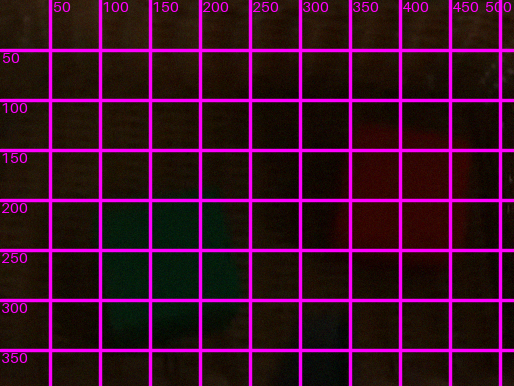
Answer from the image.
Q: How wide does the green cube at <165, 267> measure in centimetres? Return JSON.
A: {"value_cm": 5.0}
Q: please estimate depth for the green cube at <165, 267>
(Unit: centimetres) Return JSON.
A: {"value_cm": 36.9}
